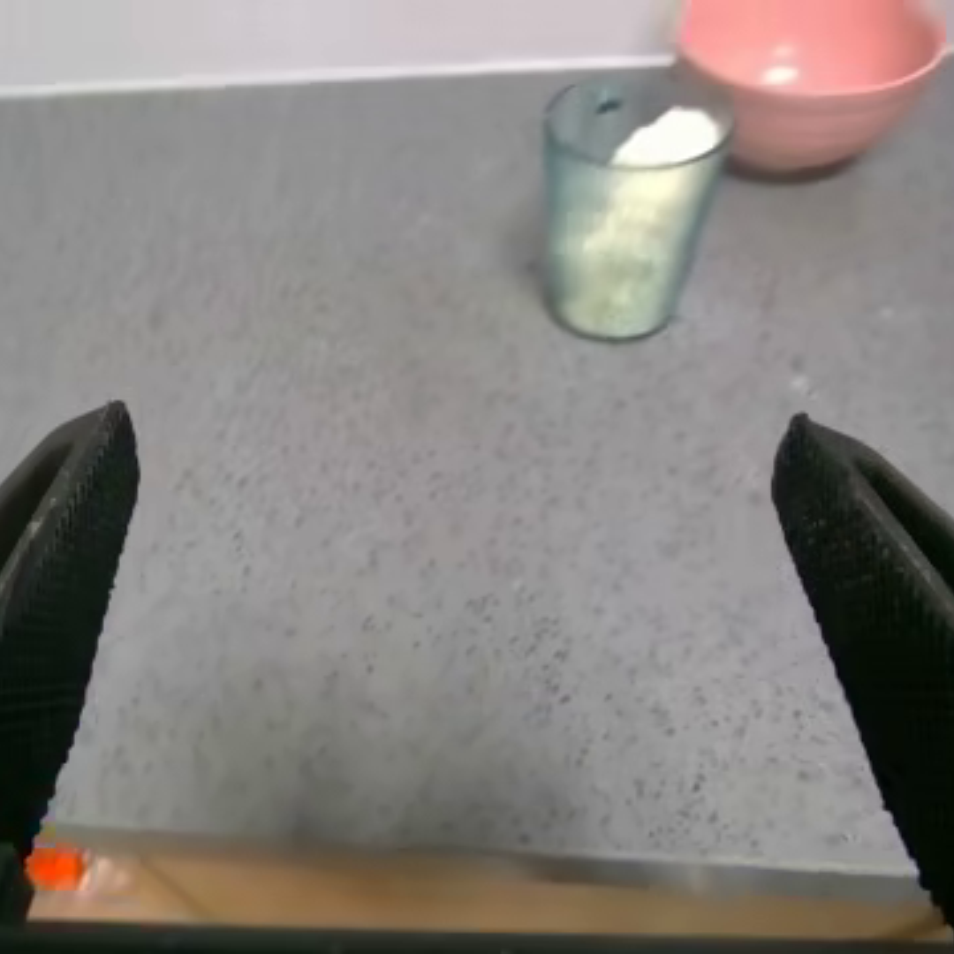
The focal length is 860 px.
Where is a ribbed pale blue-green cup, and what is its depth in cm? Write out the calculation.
Position in the image: (626, 210)
Edges: (637, 80), (637, 337)
Size in the image = 337 - 80 = 257 px
Actual size ≈ 12.6 cm
Depth = focal length × actual size / size in the image = 860 × 12.6 / 257 = 42.2 cm
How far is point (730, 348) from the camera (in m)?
0.44
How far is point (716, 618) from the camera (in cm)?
34.9
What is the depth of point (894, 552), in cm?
9.4
